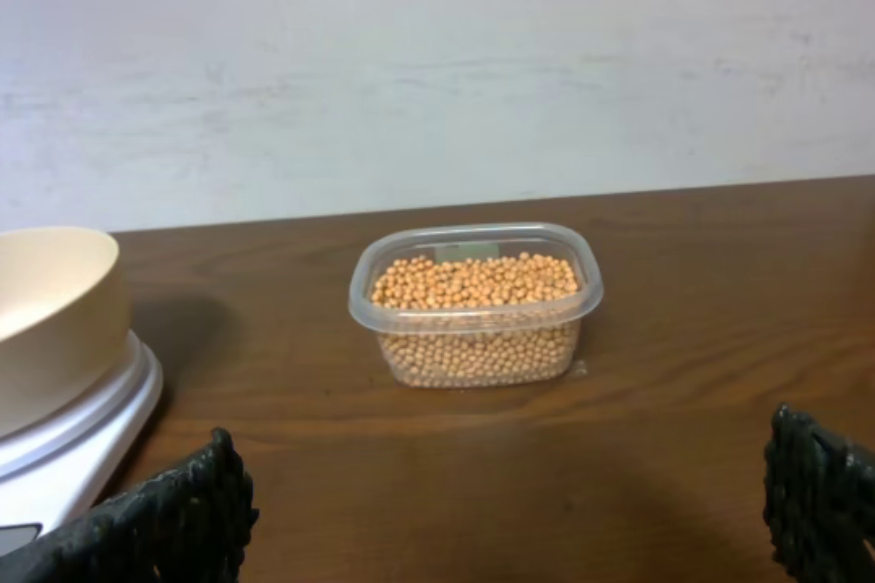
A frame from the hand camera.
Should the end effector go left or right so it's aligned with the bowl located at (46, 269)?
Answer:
Left
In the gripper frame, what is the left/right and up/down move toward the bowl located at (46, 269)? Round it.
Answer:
30 cm to the left; 6 cm down
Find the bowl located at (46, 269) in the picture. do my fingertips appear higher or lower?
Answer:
Lower
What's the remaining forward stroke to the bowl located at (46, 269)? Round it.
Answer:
25 cm
